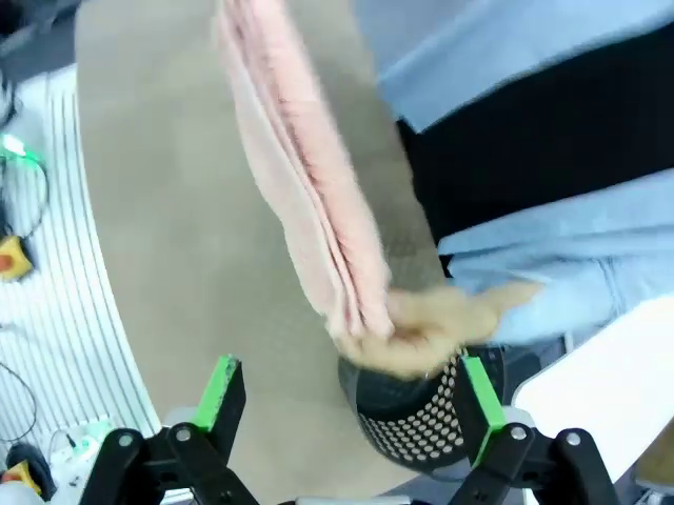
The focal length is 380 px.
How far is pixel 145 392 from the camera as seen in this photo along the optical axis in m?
0.70

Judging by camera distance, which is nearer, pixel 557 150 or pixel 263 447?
pixel 557 150

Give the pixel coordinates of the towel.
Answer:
(300, 168)

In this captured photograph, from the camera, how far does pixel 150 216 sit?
0.60 meters

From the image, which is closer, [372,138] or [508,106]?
[508,106]

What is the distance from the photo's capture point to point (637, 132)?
33.2 centimetres

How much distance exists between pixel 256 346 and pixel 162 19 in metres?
0.68

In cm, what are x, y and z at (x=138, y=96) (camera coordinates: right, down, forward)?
(-37.7, -30.8, 60.4)

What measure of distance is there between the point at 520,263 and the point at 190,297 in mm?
530

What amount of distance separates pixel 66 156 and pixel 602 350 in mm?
1437

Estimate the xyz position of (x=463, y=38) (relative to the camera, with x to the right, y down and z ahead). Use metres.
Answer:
(0.195, -0.345, 0.503)

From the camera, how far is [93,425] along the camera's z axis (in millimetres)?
661

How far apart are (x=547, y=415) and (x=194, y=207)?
2.988 feet

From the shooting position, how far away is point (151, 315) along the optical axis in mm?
591

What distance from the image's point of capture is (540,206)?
19.11 inches

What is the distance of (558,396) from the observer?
0.80m

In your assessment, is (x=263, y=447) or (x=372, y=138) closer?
(x=263, y=447)

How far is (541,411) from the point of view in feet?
2.57
